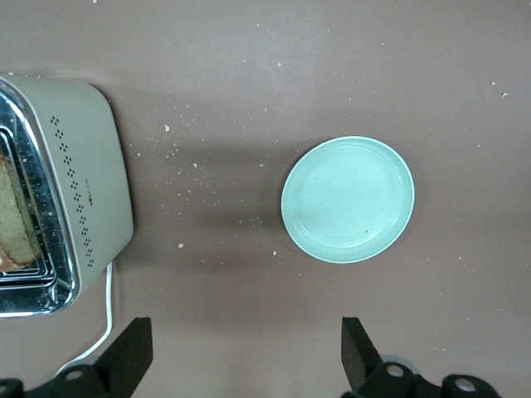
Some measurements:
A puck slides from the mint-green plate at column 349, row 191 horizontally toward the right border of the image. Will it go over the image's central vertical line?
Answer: No
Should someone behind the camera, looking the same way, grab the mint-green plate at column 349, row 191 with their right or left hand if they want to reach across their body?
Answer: Left
